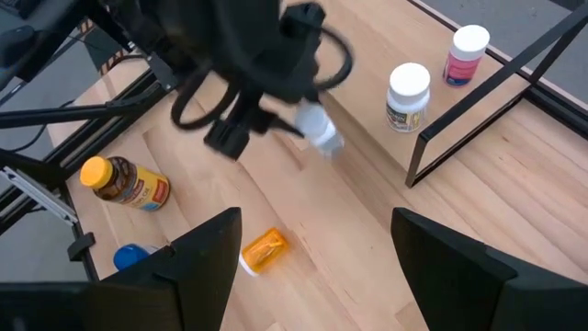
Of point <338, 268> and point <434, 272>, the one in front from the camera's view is point <434, 272>.
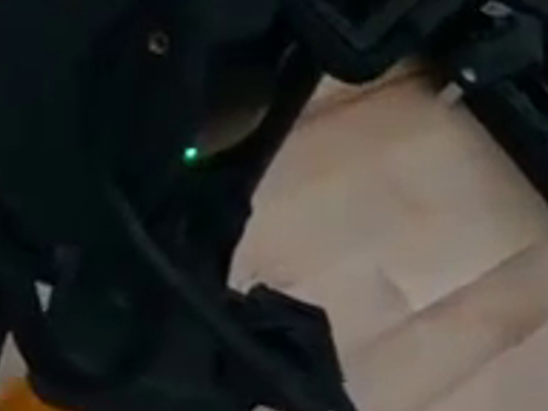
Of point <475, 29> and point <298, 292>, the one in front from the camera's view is point <298, 292>.
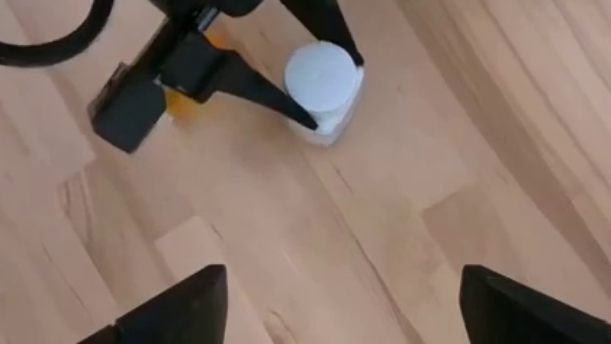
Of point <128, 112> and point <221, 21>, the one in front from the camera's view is point <128, 112>.
